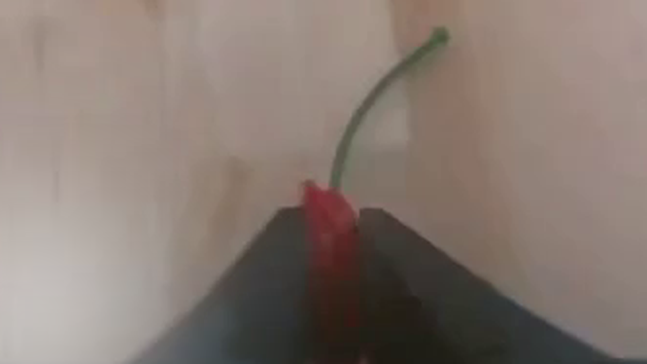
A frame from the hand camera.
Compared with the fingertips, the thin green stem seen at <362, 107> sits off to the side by 0.006 m right.
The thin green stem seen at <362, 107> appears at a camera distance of 0.123 m.
